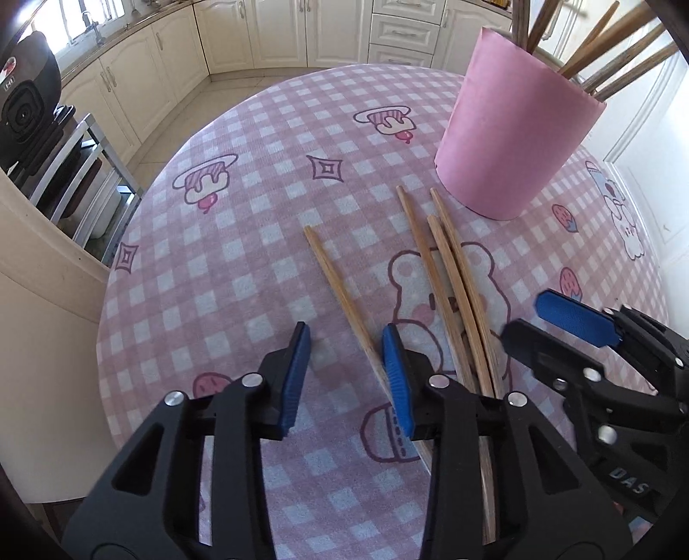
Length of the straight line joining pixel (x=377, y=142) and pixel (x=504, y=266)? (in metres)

Just about 0.124 metres.

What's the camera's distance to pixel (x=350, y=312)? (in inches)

I'd say 5.1 inches.

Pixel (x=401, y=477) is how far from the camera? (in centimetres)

Looks like 9.5 centimetres.

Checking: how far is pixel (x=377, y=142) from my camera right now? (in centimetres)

I'd estimate 18.1 centimetres.

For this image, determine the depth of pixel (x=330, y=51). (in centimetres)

Approximately 128.9 centimetres.

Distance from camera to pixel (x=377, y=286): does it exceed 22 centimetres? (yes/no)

No.

